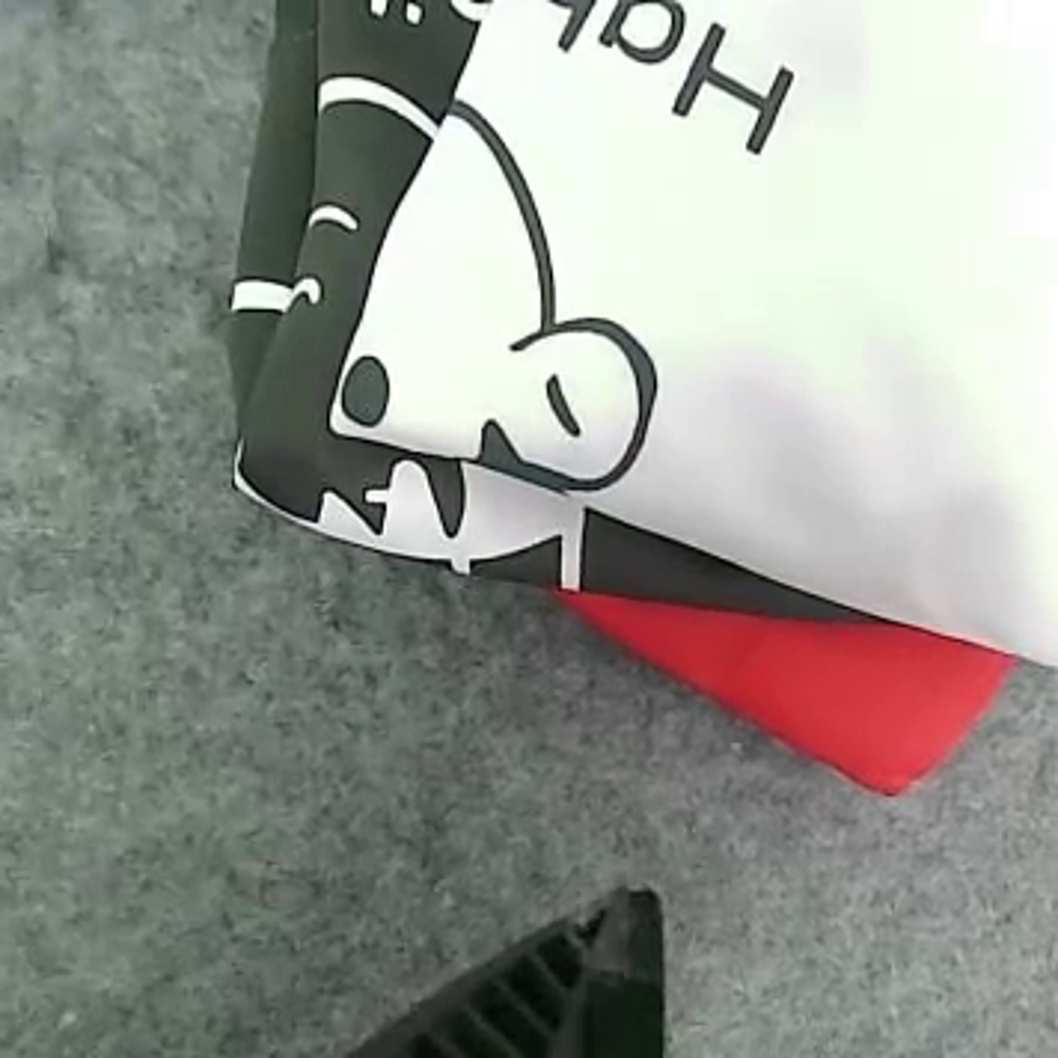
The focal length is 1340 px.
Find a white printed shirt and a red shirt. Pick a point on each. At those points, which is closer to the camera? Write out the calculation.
White printed shirt: at (925, 268), depth ≈ 21.2 cm
Red shirt: at (815, 687), depth ≈ 25.7 cm
Depths: 21.2 < 25.7
Answer: white printed shirt
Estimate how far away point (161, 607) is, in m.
0.252
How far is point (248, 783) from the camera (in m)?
0.255
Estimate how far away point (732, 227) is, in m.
0.216
